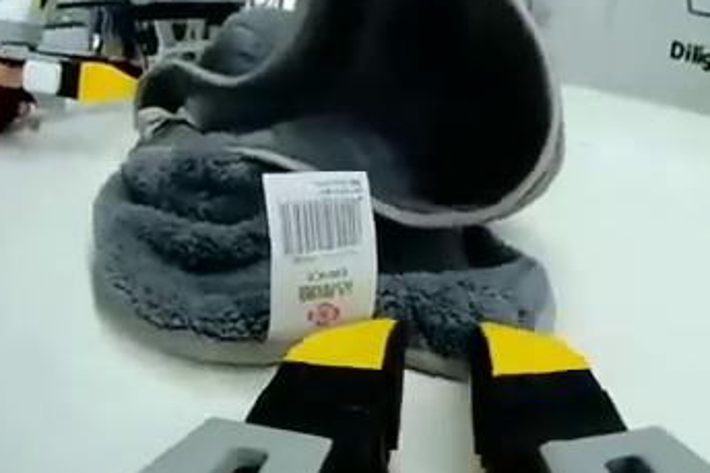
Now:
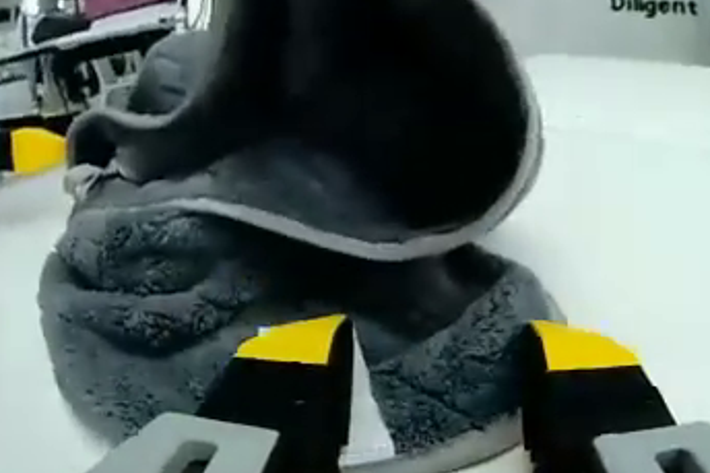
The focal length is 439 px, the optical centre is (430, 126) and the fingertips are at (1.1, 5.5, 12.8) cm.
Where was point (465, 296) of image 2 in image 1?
[472, 269]
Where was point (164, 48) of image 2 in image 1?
[243, 18]
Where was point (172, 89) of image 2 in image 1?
[245, 55]
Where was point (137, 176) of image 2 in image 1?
[201, 125]
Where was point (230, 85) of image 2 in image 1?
[301, 60]
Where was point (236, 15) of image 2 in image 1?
[319, 1]
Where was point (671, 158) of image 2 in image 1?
[694, 195]
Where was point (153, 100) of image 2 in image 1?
[225, 62]
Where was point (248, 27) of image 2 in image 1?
[327, 14]
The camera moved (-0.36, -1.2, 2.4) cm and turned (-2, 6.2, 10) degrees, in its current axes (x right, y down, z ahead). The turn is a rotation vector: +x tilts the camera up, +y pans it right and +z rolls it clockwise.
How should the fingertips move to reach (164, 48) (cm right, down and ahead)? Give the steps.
Same point in image 1: (243, 18)
Lens distortion: too large to triangulate
Estimated depth ≈ 22.1 cm
Right of the camera ≈ -15.7 cm
Down from the camera ≈ -4.6 cm
From the fingertips = (right, down, depth) − fingertips = (-15.7, -4.6, 22.1) − (1.1, 5.5, 12.8) = (-16.8, -10.1, 9.3) cm
Would closing now pinch that exact spot? no
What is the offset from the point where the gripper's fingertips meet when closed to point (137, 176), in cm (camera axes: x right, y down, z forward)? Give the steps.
Same point in image 1: (201, 125)
Lens distortion: too large to triangulate
Estimated depth ≈ 16.9 cm
Right of the camera ≈ -13.6 cm
Down from the camera ≈ 2.3 cm
From the fingertips = (right, down, depth) − fingertips = (-13.6, 2.3, 16.9) − (1.1, 5.5, 12.8) = (-14.7, -3.2, 4.1) cm
Would closing now pinch that exact spot? no
